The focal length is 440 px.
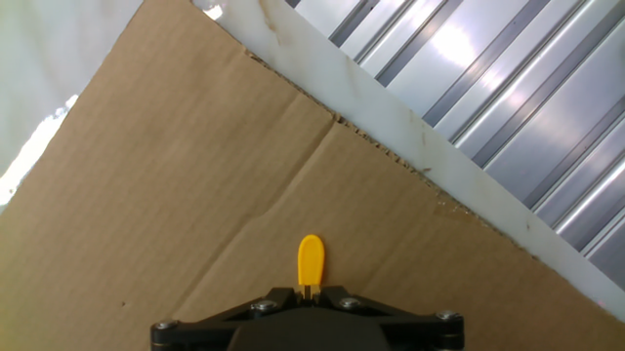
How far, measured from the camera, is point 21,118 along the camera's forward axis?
1.050ft

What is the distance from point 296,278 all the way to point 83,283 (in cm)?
15.1

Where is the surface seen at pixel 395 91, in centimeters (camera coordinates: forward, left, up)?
(28.6, -5.2, 5.2)

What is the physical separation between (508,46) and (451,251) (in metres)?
0.133

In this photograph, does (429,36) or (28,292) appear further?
(28,292)

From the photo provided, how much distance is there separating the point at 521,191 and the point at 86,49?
1.014 ft

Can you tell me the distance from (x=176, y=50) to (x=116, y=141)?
75mm

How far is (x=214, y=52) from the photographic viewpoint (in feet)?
0.960

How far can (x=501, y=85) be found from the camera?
0.278m

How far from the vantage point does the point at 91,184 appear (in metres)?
0.308

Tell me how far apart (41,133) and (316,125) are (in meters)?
0.200

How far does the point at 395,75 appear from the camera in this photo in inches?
11.28

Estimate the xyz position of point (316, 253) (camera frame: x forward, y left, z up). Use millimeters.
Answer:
(283, -1, -52)

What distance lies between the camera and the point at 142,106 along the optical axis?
0.988 feet

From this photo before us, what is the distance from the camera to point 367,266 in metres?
0.281

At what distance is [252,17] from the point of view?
29.6 centimetres

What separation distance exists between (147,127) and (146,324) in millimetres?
135

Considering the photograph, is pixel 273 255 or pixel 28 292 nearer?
pixel 273 255

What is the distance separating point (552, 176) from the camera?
10.79 inches

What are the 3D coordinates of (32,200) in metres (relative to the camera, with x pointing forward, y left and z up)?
(0.314, 0.201, -0.021)
